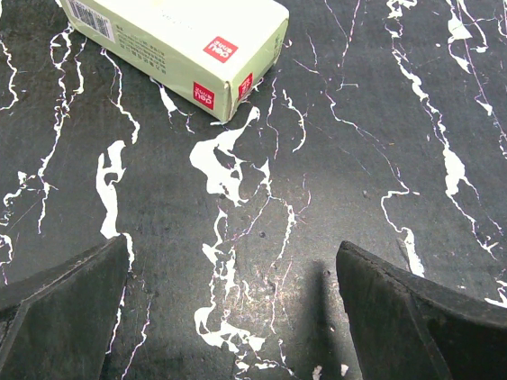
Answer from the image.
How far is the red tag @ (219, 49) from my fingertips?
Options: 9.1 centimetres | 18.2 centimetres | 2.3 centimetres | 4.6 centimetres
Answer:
9.1 centimetres
